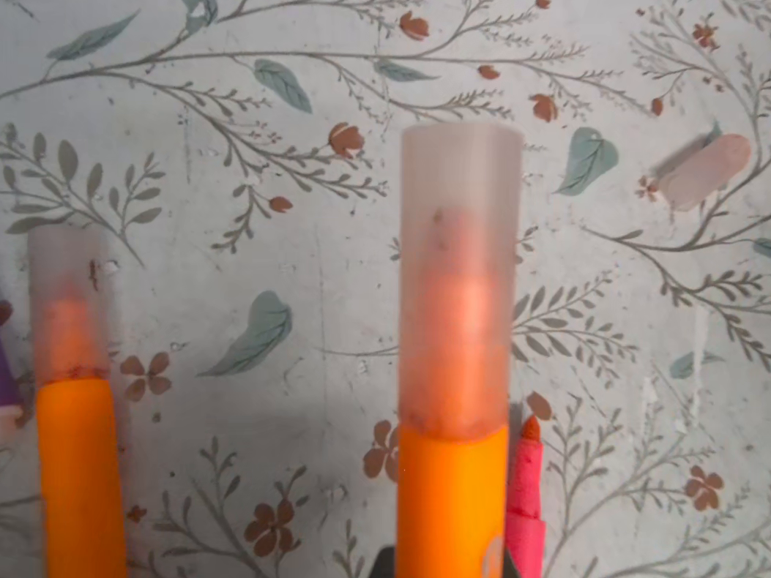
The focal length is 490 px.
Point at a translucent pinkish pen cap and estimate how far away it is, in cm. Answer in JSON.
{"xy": [66, 251], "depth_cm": 12.2}
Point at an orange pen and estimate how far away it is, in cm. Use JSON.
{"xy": [80, 483], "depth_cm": 10.9}
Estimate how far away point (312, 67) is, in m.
0.17
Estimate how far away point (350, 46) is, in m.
0.17
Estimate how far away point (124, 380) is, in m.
0.13
